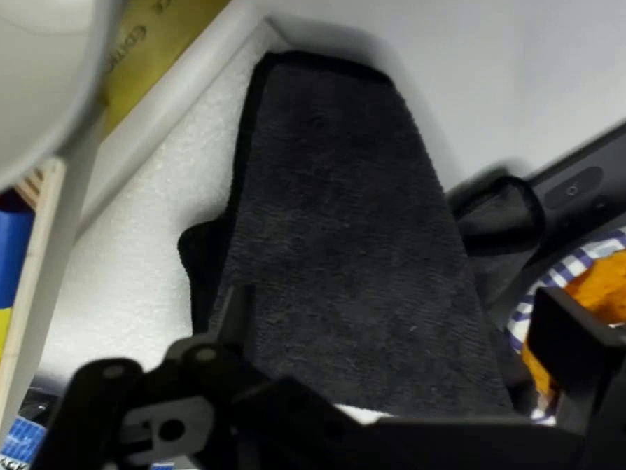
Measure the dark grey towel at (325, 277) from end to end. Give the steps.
Physical size ≈ 15.9 cm
Endpoints: (253, 76), (373, 408)
Apparent size = √((373 − 253)² + (408 − 76)²) = 353 px
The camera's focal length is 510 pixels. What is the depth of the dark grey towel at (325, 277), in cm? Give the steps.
Distance = focal length × physical size ÷ apparent size = 510 × 15.9 ÷ 353 = 23.0 cm
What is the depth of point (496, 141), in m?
0.254
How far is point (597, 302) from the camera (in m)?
0.281
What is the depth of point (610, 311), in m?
0.286
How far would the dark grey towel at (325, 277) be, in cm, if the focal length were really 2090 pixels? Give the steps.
Distance = focal length × physical size ÷ apparent size = 2090 × 15.9 ÷ 353 = 94.1 cm
